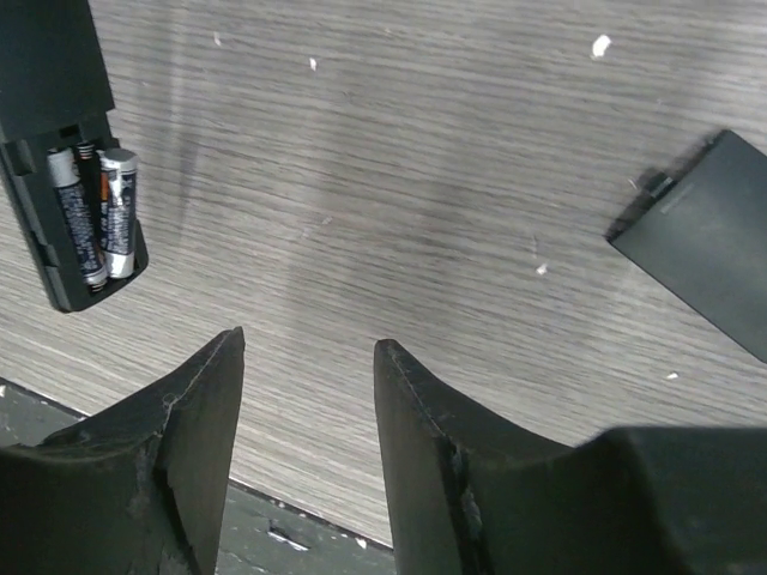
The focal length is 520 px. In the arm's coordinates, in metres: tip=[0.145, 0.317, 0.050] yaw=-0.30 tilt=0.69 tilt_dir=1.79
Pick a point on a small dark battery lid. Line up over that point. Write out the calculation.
Small dark battery lid: at (725, 240)
Going straight down, the gripper lands at: (349, 308)
Error right in the picture ≈ 0.104 m
Error up in the picture ≈ 0.034 m
Picture right, in the arm's axes = (cos(yaw), sin(yaw)) = (cos(-0.30), sin(-0.30)) = (0.955, -0.296)
Picture up, in the arm's axes = (-sin(yaw), cos(yaw)) = (0.296, 0.955)
Move = error right × picture right + error up × picture up = 0.104 × (0.955, -0.296) + 0.034 × (0.296, 0.955) = (0.109, 0.002) m
Goal = tip + move = (0.145, 0.317) + (0.109, 0.002) = (0.254, 0.319) m
Length of the move = √(0.109² + 0.002²) = 0.109 m
Lined up before the move (within 0.02 m)? 0.109 ≥ 0.02, so no
